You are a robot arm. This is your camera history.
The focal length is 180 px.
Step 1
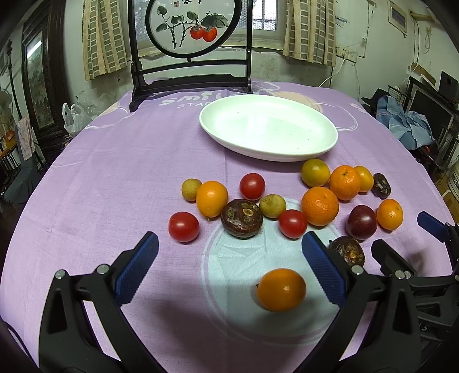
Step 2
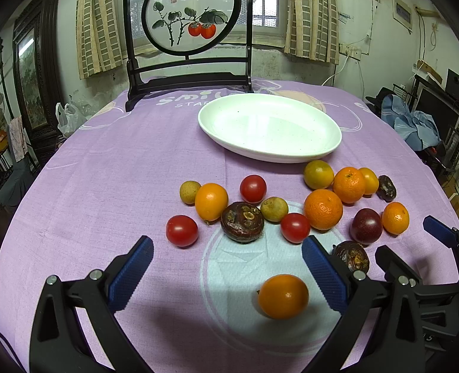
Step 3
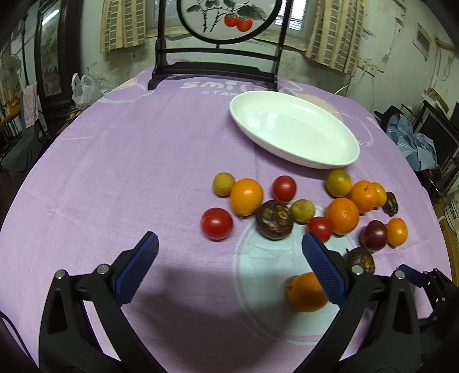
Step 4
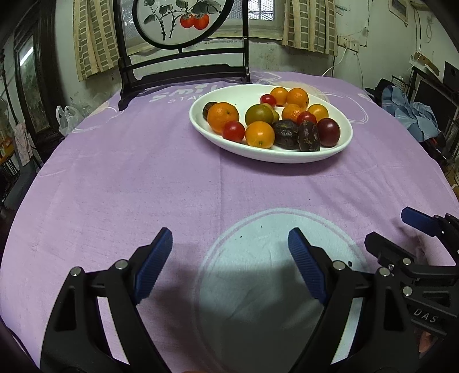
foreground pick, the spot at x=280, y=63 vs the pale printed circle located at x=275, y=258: The pale printed circle located at x=275, y=258.
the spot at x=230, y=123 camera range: 203mm.
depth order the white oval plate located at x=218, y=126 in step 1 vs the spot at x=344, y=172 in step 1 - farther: The white oval plate located at x=218, y=126 in step 1.
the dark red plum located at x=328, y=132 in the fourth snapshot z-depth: 198mm.
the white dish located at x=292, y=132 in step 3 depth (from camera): 303mm.
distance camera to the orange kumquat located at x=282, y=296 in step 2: 104mm.
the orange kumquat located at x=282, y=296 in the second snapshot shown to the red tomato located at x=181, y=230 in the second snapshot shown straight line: 99mm.
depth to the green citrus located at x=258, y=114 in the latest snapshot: 214mm.
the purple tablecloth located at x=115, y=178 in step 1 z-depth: 227mm.
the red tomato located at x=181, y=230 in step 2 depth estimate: 154mm.
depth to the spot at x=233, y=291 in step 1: 133mm.
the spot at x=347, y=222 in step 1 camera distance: 160mm.
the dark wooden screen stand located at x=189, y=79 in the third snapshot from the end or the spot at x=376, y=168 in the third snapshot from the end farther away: The dark wooden screen stand located at x=189, y=79 in the third snapshot from the end.
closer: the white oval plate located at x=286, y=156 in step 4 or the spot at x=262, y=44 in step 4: The white oval plate located at x=286, y=156 in step 4.
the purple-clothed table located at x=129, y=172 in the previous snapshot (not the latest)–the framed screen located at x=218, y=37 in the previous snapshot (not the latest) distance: 421mm.
